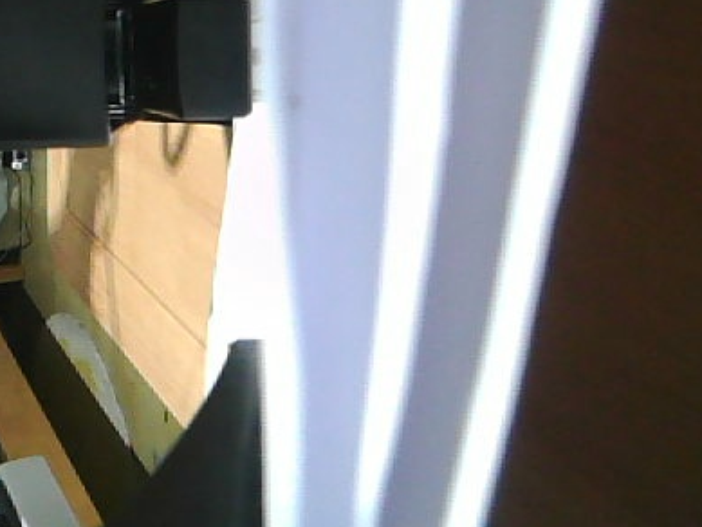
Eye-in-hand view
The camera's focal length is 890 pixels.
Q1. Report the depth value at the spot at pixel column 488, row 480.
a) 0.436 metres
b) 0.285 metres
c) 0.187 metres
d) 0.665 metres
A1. c)

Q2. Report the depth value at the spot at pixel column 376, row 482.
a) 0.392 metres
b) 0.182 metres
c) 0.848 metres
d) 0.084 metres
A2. d)

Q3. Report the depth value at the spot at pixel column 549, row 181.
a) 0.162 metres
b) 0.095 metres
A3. a)

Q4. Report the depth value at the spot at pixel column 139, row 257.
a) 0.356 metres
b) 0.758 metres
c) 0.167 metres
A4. a)

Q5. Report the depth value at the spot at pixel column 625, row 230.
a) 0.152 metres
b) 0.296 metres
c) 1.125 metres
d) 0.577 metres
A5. a)

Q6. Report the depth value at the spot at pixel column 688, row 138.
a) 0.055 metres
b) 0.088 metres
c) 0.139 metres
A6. c)

